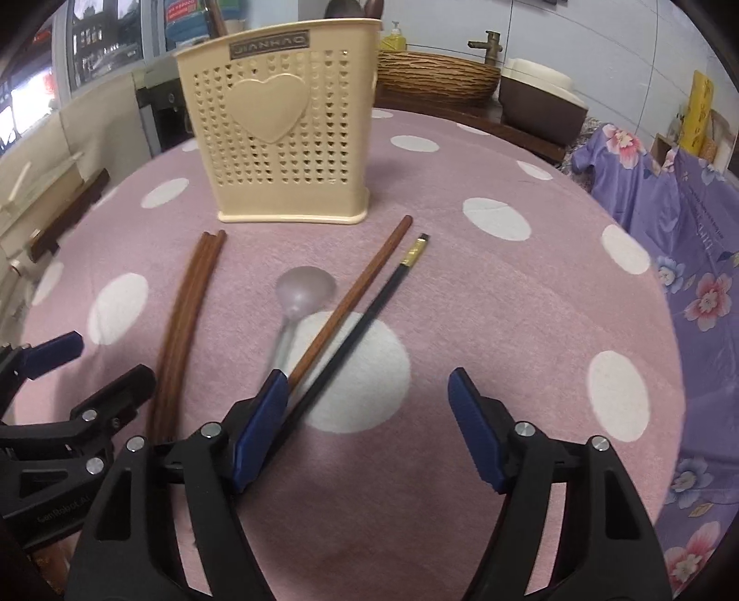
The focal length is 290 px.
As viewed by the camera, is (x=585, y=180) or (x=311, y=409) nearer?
(x=311, y=409)

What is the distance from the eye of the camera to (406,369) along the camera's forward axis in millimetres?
143

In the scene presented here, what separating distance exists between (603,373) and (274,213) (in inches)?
10.98

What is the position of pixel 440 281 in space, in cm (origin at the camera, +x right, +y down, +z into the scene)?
(4.8, -1.2, 18.5)

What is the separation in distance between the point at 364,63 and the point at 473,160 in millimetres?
261

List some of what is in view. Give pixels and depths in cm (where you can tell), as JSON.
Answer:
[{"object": "woven basket", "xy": [434, 74], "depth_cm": 53.9}, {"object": "purple floral cloth", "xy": [693, 240]}, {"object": "metal spoon", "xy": [299, 296], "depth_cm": 17.1}, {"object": "brown pot", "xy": [540, 106], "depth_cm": 43.9}]

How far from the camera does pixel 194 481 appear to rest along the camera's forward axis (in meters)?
0.050

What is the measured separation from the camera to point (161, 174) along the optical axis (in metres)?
0.313

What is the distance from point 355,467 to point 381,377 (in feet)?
0.157

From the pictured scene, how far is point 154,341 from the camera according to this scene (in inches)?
5.63

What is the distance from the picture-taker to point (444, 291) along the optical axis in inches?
7.04

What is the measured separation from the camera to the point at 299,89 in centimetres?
13.7

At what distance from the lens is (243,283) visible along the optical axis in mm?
177

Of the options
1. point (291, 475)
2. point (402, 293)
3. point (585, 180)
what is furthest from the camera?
point (585, 180)

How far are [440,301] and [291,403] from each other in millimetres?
107

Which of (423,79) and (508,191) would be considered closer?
(508,191)

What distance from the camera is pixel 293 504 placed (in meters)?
0.097

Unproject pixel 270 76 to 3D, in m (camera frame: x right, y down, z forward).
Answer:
(-0.061, -0.139, 0.129)
